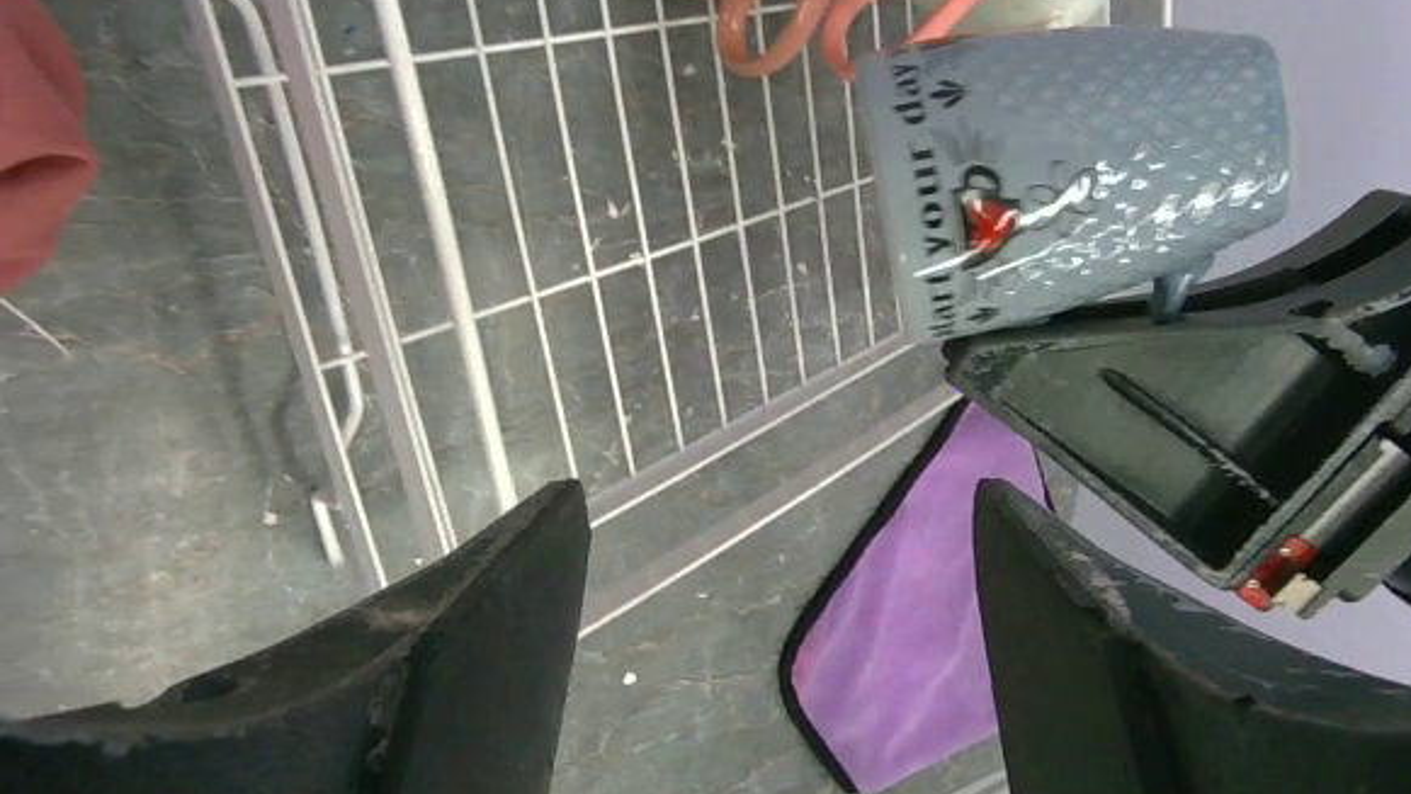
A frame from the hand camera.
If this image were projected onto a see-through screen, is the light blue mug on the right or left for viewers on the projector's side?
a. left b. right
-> b.
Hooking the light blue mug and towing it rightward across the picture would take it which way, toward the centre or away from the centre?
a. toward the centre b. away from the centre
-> b.
